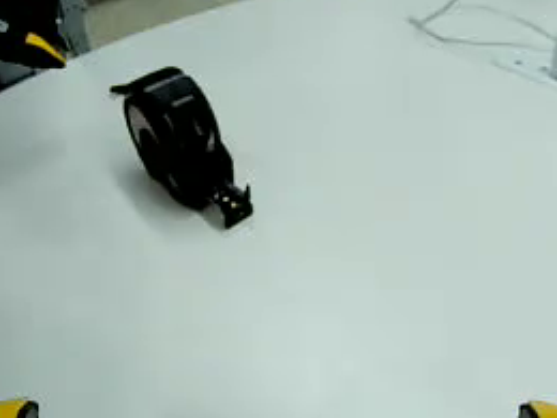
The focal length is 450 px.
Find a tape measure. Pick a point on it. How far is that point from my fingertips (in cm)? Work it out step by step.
Where the fingertips would meet: at (290, 388), depth: about 12.5 cm
Tape measure: at (170, 118), depth: about 28.5 cm
Ahead = object depth - fingertip depth = 28.5 - 12.5 = 16.0 cm
Right of the fingertips: about -7.3 cm
Down from the fingertips: about -10.2 cm
Straight-line distance = sqrt(ahead^2 + right^2 + down^2) = sqrt(16.0^2 + (-7.3)^2 + (-10.2)^2) = 20.3 cm
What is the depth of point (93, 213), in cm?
31.3
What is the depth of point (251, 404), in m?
0.200
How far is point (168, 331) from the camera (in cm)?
23.4
